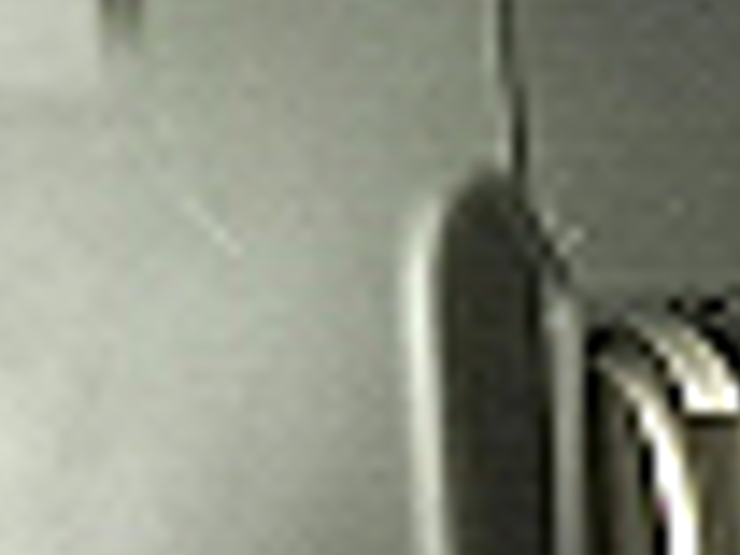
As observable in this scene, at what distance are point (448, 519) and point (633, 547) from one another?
6.6cm

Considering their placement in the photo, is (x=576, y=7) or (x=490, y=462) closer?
(x=490, y=462)

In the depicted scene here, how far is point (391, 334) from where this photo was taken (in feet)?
1.370

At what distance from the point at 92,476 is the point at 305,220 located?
10.4 centimetres

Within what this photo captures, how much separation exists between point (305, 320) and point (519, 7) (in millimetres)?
164

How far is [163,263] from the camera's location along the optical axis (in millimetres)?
412

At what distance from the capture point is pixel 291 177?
0.425 meters

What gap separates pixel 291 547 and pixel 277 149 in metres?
0.129

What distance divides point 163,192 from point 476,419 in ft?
0.408

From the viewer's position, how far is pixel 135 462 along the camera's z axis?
39.6 cm

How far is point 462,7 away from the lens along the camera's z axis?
17.69 inches

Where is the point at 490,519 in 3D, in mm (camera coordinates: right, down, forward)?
(38, 76, 400)

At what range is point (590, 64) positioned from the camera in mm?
492

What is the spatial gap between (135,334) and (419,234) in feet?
0.318

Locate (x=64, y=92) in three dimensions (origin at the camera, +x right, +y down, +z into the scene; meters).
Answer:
(-0.097, -0.060, 0.418)

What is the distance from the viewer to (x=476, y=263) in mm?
414

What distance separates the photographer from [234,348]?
40.9cm

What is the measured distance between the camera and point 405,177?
43.0cm

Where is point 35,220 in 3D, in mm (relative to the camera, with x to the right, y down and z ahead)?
(-103, -18, 408)
